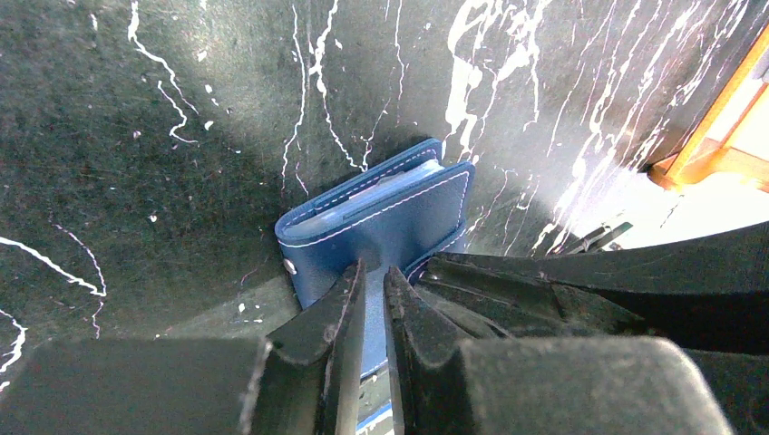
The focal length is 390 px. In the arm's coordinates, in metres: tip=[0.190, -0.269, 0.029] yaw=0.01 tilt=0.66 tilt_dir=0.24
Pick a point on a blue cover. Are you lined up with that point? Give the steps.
Blue cover: pixel (407, 227)
Going straight down, the gripper lands at: (370, 267)
Offset right in the image ≈ 0.017 m
Offset up in the image ≈ 0.012 m
Image right, in the arm's axes = (cos(yaw), sin(yaw)) = (cos(0.01), sin(0.01)) = (1.000, 0.010)
Image up, in the arm's axes = (-sin(yaw), cos(yaw)) = (-0.010, 1.000)
Move = offset right × image right + offset up × image up = 0.017 × (1.000, 0.010) + 0.012 × (-0.010, 1.000) = (0.017, 0.012) m
Target = tip + move = (0.190, -0.269) + (0.017, 0.012) = (0.207, -0.257) m
Length of the move = √(0.017² + 0.012²) = 0.021 m
Lined up (within 0.02 m)? 0.021 ≥ 0.02, so no
